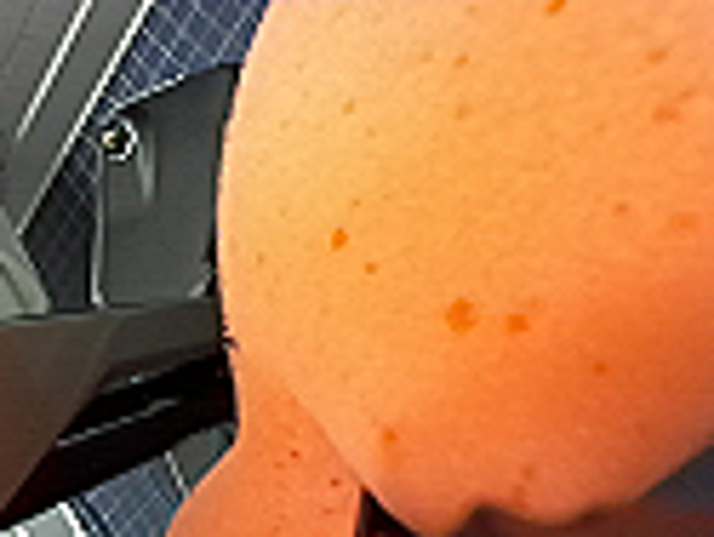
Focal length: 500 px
(1) If I'm looking through this camera, how far away is the spot at (162,191) in m? Leave out the unit.
Solution: 0.592
(2) What's the front-to-back distance from the spot at (197,111) to the spot at (105,48), relative to the camera in m? Leave out the unit.
Solution: 0.360
(3) What's the depth of the spot at (157,505) in this frame in m? Leave out the unit.
Solution: 0.990
(4) Is the spot at (59,248) farther from the camera than the spot at (48,42), or is it the other way around?
Solution: spot at (59,248)
(5) How much distance lies between the spot at (191,94) and the spot at (59,248), point to point in m? Leave out the unit.
Solution: 0.711
(6) How far from the camera would you say the spot at (191,94) is in m? Leave out the unit.
Solution: 0.580
